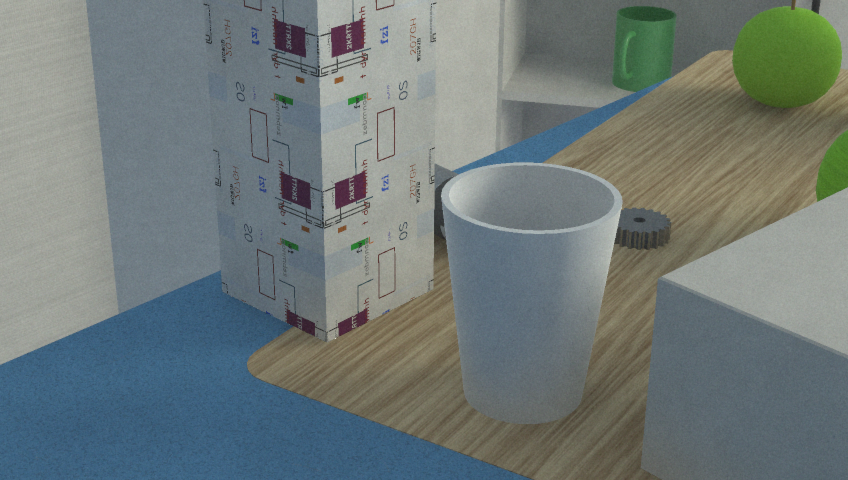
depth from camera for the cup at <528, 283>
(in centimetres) Depth: 48.4 centimetres.
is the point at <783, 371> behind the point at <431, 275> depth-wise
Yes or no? no
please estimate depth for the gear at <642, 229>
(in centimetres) Roughly 66.3 centimetres from the viewpoint.
